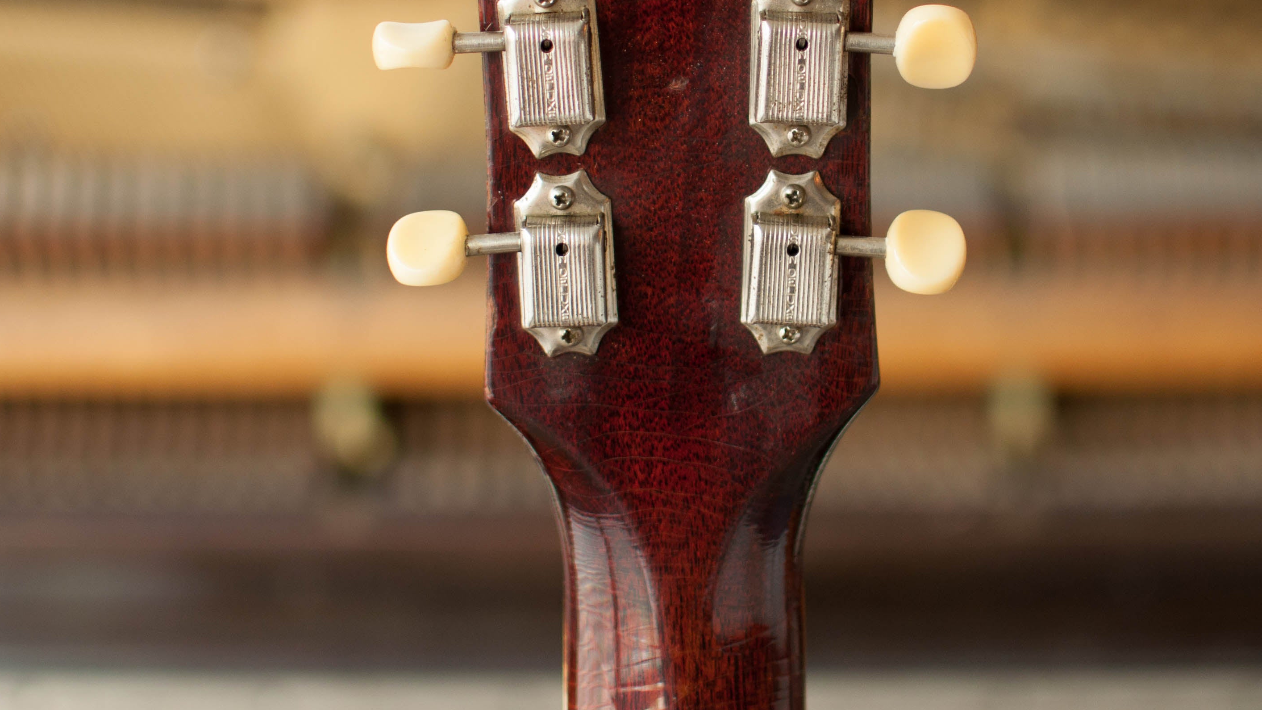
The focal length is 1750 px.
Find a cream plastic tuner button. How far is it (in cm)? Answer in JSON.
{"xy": [926, 45], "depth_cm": 31.2}
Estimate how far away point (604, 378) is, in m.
0.346
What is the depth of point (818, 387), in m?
0.346
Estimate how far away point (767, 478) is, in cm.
35.0
